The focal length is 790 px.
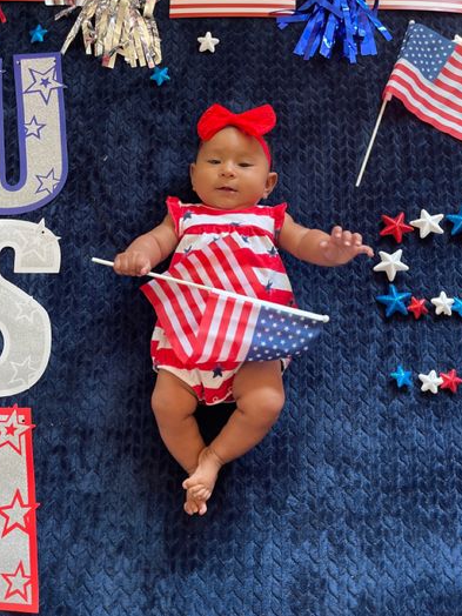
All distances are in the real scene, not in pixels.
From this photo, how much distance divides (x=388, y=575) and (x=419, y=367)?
1.11 feet

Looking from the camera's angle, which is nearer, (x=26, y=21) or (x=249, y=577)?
(x=249, y=577)

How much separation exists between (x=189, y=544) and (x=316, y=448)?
0.84 ft

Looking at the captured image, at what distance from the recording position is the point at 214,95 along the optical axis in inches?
56.4

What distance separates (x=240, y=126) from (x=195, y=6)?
337mm

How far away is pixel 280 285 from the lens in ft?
4.13

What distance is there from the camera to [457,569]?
49.0 inches

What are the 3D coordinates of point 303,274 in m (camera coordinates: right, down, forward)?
(0.13, -0.06, 1.37)

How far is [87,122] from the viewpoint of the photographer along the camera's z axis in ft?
4.72

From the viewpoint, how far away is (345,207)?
1.39m

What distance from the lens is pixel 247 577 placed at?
4.08ft

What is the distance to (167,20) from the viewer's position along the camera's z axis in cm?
147

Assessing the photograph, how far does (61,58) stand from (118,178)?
0.26m

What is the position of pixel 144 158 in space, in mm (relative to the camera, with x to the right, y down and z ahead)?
(-157, -270, 1420)

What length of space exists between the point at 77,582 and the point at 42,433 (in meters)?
0.25

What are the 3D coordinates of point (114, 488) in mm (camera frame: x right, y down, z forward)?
(-190, 295, 1293)

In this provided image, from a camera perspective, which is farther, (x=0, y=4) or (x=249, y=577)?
(x=0, y=4)

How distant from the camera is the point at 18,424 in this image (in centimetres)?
132

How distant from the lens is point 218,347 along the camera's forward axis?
1.18 metres

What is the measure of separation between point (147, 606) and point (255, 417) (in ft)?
1.13
